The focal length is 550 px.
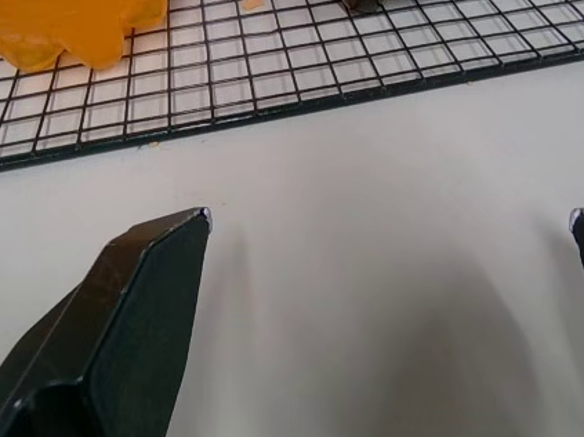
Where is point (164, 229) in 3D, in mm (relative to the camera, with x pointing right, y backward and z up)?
(-20, -88, -2)

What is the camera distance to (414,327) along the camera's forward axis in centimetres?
11.5

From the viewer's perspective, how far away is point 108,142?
6.44 inches

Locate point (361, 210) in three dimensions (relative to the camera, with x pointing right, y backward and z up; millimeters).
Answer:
(17, -137, 2)

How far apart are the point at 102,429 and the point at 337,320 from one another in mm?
62

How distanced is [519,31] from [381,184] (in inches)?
3.30

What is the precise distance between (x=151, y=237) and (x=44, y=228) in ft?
0.253

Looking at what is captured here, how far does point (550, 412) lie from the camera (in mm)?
100

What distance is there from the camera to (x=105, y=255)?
8.0 cm

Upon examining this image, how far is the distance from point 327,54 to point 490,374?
115mm

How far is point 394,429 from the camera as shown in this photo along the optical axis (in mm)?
102

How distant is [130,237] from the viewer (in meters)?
0.085

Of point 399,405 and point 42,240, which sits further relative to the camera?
point 42,240

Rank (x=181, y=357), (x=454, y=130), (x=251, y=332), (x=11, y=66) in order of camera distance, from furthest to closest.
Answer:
1. (x=11, y=66)
2. (x=454, y=130)
3. (x=251, y=332)
4. (x=181, y=357)

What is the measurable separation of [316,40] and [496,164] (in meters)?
0.080

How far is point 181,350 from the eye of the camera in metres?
0.092

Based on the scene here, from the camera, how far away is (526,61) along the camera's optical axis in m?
0.164

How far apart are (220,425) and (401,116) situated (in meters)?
0.098

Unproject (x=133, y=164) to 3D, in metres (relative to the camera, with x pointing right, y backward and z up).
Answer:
(-0.045, -0.159, 0.015)

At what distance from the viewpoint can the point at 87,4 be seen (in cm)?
16.7

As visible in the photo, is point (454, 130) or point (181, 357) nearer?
point (181, 357)

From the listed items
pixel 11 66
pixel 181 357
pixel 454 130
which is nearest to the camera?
pixel 181 357
